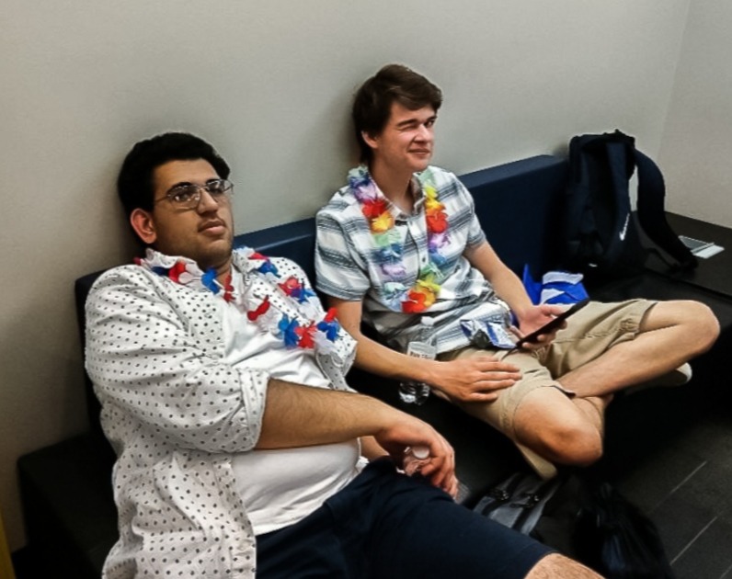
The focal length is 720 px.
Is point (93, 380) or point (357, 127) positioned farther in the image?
point (357, 127)

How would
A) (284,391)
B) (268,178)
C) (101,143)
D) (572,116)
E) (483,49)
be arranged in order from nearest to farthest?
(284,391), (101,143), (268,178), (483,49), (572,116)

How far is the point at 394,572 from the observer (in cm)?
133

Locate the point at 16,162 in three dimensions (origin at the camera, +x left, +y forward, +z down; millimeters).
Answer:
(720, 1482, -262)

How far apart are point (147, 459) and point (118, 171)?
0.67 metres

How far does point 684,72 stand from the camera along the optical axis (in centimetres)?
321

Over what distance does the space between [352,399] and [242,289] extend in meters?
0.36

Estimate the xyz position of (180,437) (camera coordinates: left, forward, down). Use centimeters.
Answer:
(32, 125, 26)

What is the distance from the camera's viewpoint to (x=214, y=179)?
157 centimetres

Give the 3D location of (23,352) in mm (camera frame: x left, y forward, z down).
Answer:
(772, 1623, 142)

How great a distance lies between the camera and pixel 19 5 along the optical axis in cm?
140

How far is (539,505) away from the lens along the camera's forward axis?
1.64m

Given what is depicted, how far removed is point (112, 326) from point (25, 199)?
0.43 meters

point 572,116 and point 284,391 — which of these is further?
point 572,116

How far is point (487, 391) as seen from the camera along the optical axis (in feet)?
5.99

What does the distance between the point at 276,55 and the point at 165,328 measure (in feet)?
2.81

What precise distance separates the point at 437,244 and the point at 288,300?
62 cm

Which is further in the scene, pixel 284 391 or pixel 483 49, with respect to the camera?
pixel 483 49

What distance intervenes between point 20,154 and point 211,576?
0.92 meters

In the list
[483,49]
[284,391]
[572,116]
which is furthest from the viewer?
[572,116]

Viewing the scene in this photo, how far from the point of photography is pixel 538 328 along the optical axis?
84.1 inches

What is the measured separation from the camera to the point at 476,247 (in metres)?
2.26

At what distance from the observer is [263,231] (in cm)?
196
